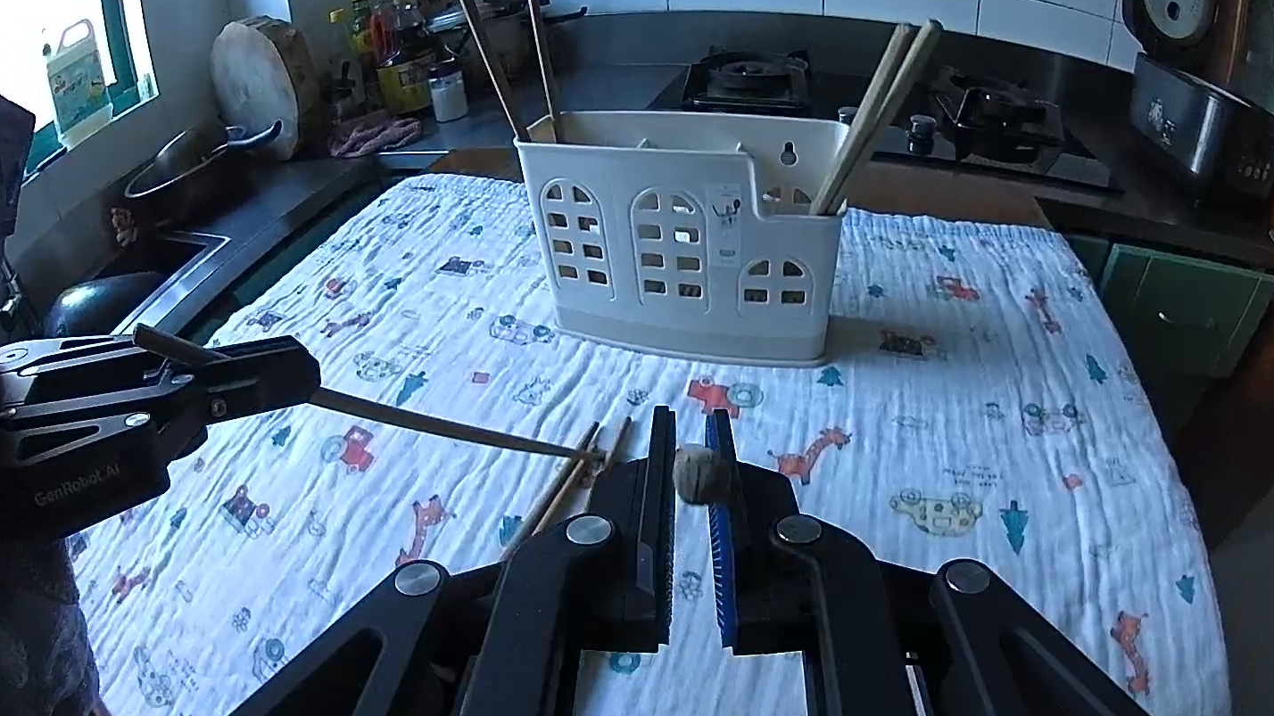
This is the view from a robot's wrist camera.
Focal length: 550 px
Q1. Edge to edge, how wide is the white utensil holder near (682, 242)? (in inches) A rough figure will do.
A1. 7 in

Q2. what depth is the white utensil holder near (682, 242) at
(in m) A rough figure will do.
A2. 0.31 m

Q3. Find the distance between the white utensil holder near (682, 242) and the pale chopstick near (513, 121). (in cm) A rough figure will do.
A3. 12 cm

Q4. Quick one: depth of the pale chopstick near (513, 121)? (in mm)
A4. 306 mm

